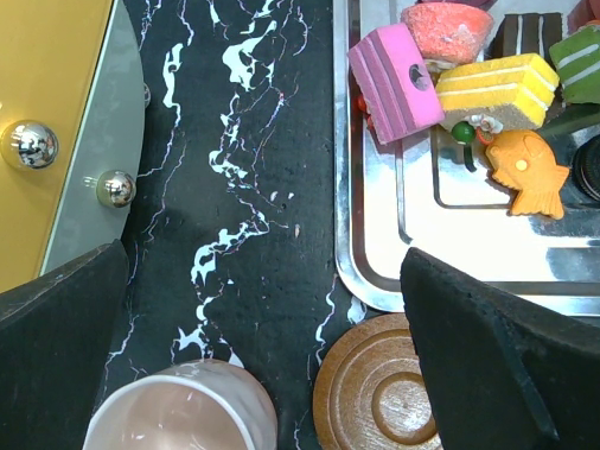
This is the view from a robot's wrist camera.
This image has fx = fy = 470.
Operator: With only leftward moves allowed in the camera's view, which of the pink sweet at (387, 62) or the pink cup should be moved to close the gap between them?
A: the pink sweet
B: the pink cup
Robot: A
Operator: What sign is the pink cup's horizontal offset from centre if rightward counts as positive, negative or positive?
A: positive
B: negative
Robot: B
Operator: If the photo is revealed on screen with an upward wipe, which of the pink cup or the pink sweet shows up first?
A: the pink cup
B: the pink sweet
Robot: A
